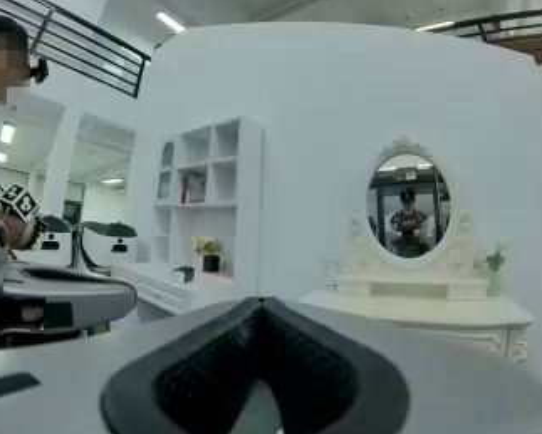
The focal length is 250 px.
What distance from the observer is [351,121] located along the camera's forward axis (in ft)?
4.88

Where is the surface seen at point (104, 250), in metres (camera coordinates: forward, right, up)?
(2.095, -1.525, -0.353)

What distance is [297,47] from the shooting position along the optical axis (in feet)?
5.71

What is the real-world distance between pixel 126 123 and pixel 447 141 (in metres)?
3.52

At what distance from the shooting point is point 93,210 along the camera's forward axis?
214.12 inches

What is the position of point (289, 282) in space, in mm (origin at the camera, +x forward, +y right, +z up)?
(1665, 121, -433)

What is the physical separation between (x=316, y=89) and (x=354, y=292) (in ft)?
4.42

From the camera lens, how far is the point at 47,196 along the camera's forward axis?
2.22 metres

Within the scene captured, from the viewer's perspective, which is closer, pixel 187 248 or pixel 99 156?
pixel 187 248

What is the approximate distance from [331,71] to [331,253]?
1.25 meters

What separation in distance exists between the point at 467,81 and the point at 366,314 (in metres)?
1.38

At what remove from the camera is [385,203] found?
1.37 m

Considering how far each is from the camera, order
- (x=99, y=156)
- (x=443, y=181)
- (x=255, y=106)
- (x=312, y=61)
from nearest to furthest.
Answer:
(x=443, y=181) < (x=312, y=61) < (x=255, y=106) < (x=99, y=156)

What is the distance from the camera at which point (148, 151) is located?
273.9 centimetres

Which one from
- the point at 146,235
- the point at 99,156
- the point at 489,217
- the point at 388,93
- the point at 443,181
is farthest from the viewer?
the point at 99,156

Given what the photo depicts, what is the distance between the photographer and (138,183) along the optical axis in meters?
2.76

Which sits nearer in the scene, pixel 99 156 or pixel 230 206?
pixel 230 206

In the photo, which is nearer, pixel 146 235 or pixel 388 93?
pixel 388 93

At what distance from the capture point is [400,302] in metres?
1.13

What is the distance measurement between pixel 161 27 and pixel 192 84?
3137 millimetres

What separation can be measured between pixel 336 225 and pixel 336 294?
408mm

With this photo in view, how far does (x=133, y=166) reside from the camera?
289.4cm

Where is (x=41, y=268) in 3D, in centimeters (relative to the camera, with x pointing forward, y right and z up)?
(16.5, -18.7, -5.0)
